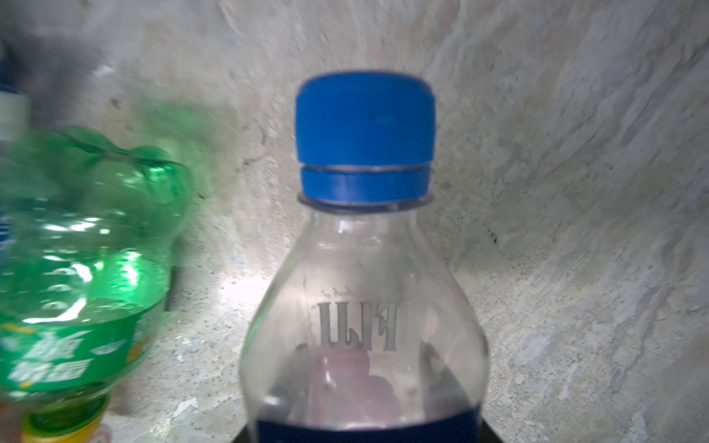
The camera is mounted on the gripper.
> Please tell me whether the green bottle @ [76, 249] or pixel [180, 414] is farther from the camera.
pixel [180, 414]
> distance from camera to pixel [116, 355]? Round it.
~0.12 metres
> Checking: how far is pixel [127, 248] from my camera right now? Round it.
~0.11 metres
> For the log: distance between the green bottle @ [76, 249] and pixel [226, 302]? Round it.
~0.08 metres
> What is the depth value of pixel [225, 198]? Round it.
~0.15 metres
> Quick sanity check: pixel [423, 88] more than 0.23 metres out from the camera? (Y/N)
N
